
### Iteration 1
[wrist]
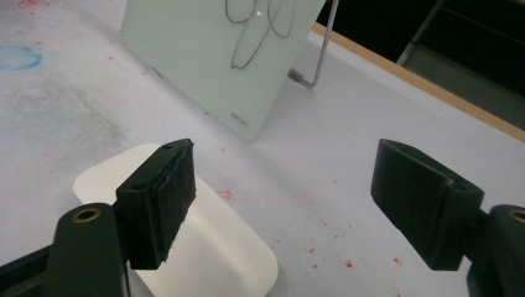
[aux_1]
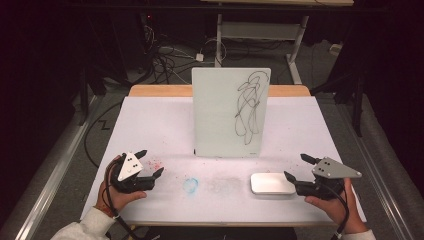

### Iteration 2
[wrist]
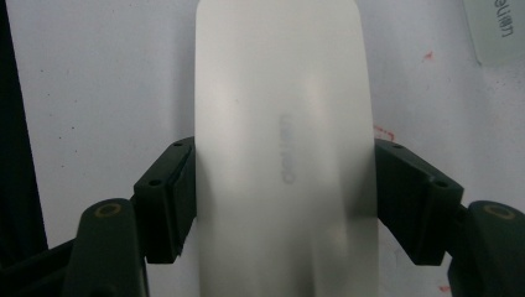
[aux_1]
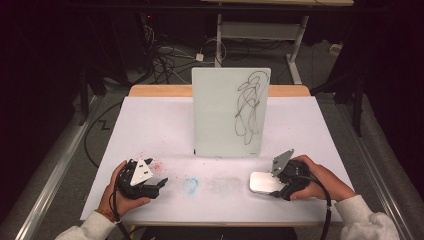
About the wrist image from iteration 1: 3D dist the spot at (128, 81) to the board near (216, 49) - 99 millimeters
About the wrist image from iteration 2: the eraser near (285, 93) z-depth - 86 millimeters
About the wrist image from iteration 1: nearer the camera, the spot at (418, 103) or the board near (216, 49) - the board near (216, 49)
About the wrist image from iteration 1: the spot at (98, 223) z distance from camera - 61 millimeters
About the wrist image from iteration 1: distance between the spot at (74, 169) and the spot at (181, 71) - 135 millimeters
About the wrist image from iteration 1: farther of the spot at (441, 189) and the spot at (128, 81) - the spot at (128, 81)
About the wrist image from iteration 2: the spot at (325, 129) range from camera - 87 millimeters
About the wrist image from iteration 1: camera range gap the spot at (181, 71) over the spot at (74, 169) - 82 millimeters
